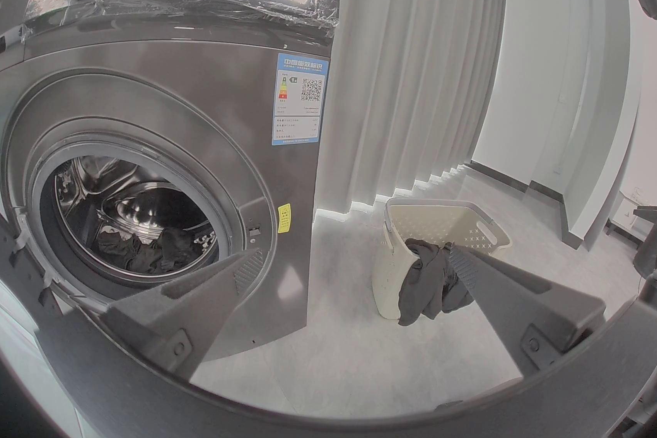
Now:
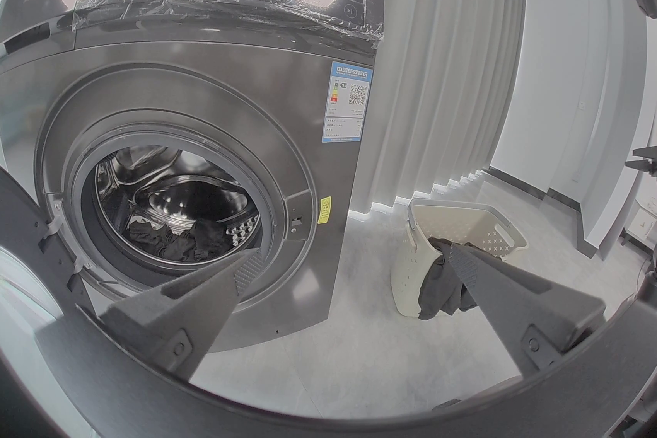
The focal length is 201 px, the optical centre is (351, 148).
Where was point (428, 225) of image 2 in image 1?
[406, 225]
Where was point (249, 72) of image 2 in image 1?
[184, 71]
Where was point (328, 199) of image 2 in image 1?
[286, 207]
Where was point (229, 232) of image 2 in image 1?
[198, 240]
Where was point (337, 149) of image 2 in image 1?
[291, 151]
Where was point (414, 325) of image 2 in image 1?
[397, 328]
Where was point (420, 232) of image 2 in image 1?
[396, 234]
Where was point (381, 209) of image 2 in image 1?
[361, 208]
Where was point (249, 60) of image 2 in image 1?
[183, 57]
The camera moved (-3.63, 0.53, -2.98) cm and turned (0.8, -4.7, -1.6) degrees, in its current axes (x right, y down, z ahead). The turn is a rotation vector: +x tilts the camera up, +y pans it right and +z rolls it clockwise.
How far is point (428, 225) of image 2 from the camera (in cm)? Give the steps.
In image 1: (406, 225)
Lens distortion: small
With the camera's turn undone = (406, 225) rotated by (-0.8, 4.7, 1.6) degrees = (422, 232)
Shift in y = 232 − 225 = 7 px, too small to triangulate
Depth ≈ 68.5 cm
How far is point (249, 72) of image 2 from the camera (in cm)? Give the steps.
In image 1: (184, 71)
Lens distortion: too large to triangulate
Depth ≈ 19.5 cm
